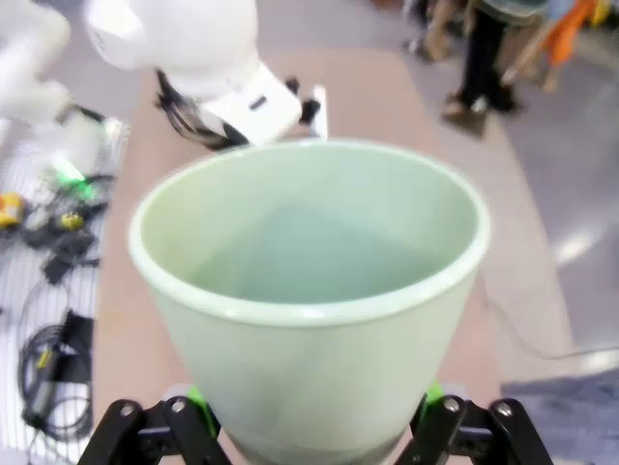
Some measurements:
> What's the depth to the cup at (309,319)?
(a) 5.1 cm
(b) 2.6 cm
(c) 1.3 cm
(a) 5.1 cm
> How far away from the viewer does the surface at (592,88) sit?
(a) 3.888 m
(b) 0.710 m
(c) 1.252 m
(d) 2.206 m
(d) 2.206 m
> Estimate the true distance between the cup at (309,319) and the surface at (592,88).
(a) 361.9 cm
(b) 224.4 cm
(a) 361.9 cm
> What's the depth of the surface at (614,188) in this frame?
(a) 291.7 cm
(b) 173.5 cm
(b) 173.5 cm
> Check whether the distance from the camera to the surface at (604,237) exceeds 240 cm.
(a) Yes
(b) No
(b) No
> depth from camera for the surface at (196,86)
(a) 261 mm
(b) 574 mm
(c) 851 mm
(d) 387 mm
(a) 261 mm
